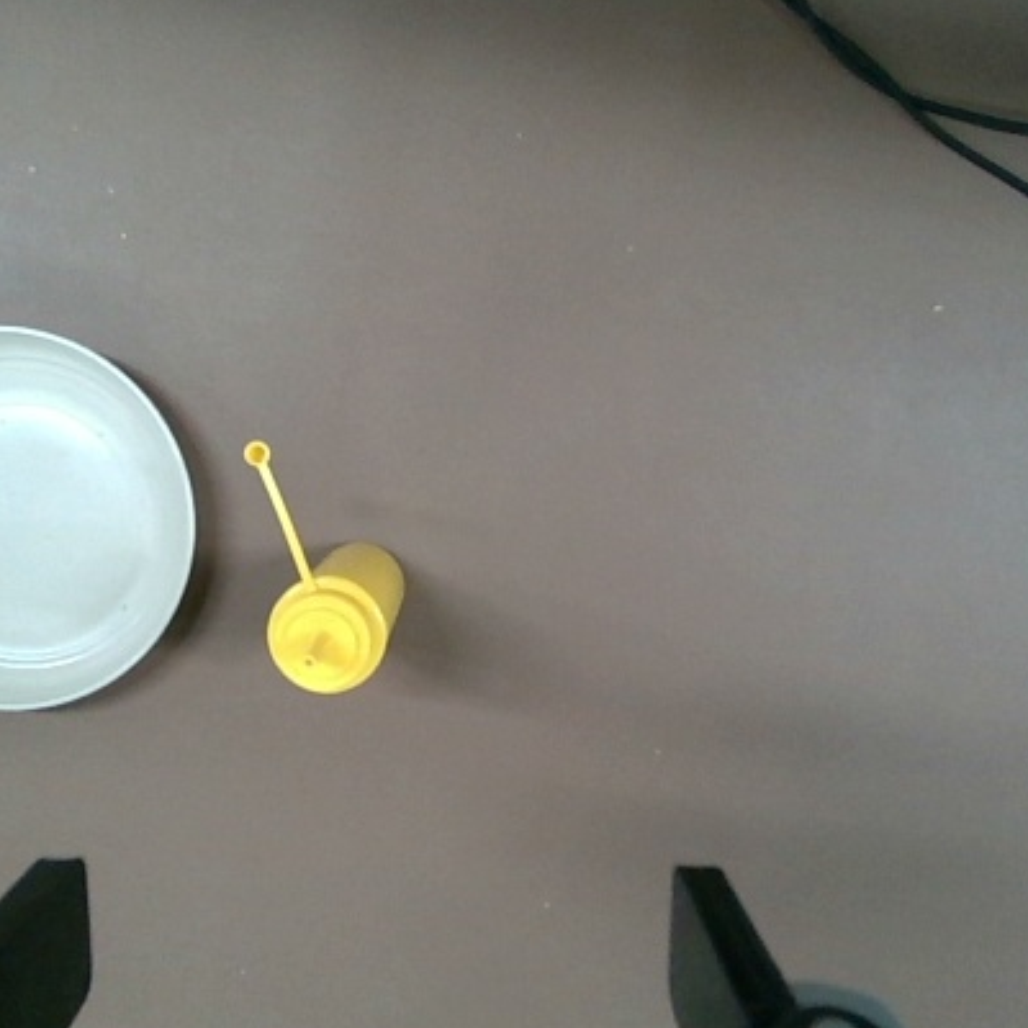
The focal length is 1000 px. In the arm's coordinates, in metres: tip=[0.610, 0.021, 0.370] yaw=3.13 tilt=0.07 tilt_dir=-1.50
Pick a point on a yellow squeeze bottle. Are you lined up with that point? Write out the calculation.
Yellow squeeze bottle: pixel (330, 625)
Spot straight below the gripper: (431, 603)
Error right in the image ≈ -0.037 m
Error up in the image ≈ 0.010 m (measured in the arm's xy plane; from this camera angle, the point appears below the landing spot)
Image right, in the arm's axes = (cos(yaw), sin(yaw)) = (cos(3.13), sin(3.13)) = (-1.000, 0.012)
Image up, in the arm's axes = (-sin(yaw), cos(yaw)) = (-0.012, -1.000)
Move = error right * image right + error up * image up = -0.037 * (-1.000, 0.012) + 0.010 * (-0.012, -1.000) = (0.037, -0.010) m
New position = tip + move = (0.610, 0.021) + (0.037, -0.010) = (0.647, 0.011) m
Distance to move = sqrt(0.037^2 + (-0.010)^2) = 0.038 m
Lined up (within 0.02 m)? 0.038 >= 0.02, so no
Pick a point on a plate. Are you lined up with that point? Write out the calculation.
Plate: pixel (3, 507)
Spot straight below the gripper: (431, 603)
Error right in the image ≈ -0.226 m
Error up in the image ≈ 0.054 m
Image right, in the arm's axes = (cos(yaw), sin(yaw)) = (cos(3.13), sin(3.13)) = (-1.000, 0.012)
Image up, in the arm's axes = (-sin(yaw), cos(yaw)) = (-0.012, -1.000)
Move = error right * image right + error up * image up = -0.226 * (-1.000, 0.012) + 0.054 * (-0.012, -1.000) = (0.225, -0.057) m
New position = tip + move = (0.610, 0.021) + (0.225, -0.057) = (0.835, -0.036) m
Distance to move = sqrt(0.225^2 + (-0.057)^2) = 0.232 m
Lined up (within 0.02 m)? 0.232 >= 0.02, so no
